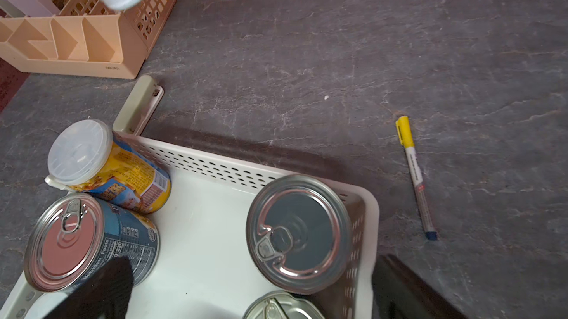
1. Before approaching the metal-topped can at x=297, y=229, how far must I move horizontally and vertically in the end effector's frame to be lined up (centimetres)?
4.0 cm right, 8.2 cm down
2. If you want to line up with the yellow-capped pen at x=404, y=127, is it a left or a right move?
Right
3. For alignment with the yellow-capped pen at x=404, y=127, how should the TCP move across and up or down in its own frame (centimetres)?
19.9 cm right, 6.6 cm down
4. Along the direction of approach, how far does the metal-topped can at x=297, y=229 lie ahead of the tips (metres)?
Approximately 0.095 m
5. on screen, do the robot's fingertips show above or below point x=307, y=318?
Above
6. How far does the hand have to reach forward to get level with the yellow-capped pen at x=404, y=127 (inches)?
Approximately 9.4 in
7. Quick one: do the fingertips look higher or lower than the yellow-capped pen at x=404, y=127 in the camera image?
Lower
